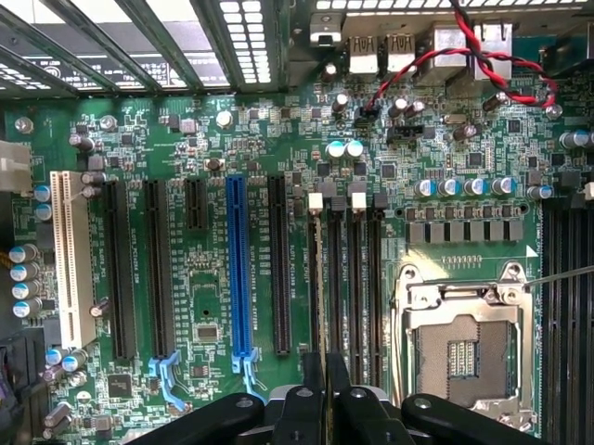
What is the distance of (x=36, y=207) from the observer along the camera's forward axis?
18.4cm

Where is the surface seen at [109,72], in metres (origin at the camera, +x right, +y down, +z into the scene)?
(-0.094, -0.078, 0.183)

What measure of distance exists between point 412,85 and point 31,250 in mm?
211

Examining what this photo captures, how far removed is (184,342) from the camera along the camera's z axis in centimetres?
19.2

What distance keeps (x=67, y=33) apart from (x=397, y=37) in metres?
0.164

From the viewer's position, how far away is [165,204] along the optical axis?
0.187 metres

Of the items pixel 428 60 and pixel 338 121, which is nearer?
pixel 428 60

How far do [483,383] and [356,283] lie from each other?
0.088 m

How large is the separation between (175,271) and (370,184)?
111mm

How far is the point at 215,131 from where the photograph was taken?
0.610ft

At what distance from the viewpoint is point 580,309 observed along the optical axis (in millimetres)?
194

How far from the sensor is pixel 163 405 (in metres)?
0.193

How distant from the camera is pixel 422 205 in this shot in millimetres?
190

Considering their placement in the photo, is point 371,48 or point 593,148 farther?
point 593,148

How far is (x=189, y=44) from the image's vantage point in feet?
0.605

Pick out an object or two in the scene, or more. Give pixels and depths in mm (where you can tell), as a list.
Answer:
- small white end clips [316, 199]: 171 mm
- square silver processor socket [464, 347]: 193 mm
- ram [320, 296]

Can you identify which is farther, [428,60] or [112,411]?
[112,411]

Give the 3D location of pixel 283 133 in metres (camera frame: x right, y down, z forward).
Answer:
(-0.006, -0.048, 0.187)
